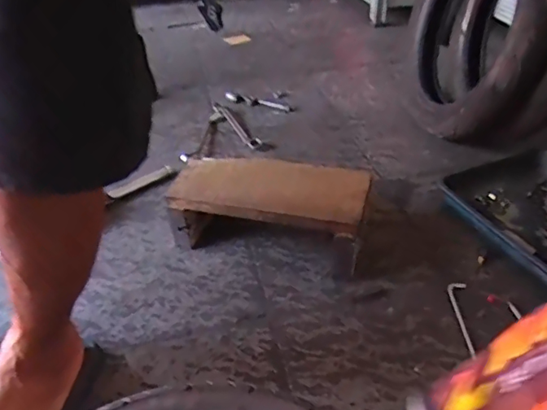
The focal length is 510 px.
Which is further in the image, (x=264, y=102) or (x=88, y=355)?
(x=264, y=102)

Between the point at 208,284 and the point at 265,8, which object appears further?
the point at 265,8

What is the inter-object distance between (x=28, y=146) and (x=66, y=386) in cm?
39.1

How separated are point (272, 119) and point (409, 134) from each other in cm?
32.2

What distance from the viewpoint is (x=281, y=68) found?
55.10 inches

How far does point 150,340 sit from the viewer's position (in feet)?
2.350

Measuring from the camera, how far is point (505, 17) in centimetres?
162.3

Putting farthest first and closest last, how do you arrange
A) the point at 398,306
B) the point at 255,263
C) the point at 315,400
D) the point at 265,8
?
1. the point at 265,8
2. the point at 255,263
3. the point at 398,306
4. the point at 315,400

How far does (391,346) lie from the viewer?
0.694 metres

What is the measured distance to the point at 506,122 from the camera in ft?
3.386

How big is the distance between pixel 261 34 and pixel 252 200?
1081mm

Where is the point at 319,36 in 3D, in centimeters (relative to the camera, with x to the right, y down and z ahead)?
(16.1, -59.1, 178.5)

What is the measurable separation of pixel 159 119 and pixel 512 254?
84.0 centimetres

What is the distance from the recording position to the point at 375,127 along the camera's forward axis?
1.140 m

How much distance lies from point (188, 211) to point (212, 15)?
602 millimetres

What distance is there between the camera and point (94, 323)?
2.438 feet

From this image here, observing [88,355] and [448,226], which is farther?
[448,226]

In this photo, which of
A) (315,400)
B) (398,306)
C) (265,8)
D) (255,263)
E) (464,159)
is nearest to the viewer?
(315,400)

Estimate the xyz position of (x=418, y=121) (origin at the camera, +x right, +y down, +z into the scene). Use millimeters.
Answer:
(328, -188, 1151)

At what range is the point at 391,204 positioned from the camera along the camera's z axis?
3.114 ft

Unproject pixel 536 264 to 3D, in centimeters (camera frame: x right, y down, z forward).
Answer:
(39.8, 9.1, 77.3)

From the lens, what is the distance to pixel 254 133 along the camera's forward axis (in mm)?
1174

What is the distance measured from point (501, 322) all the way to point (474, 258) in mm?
124
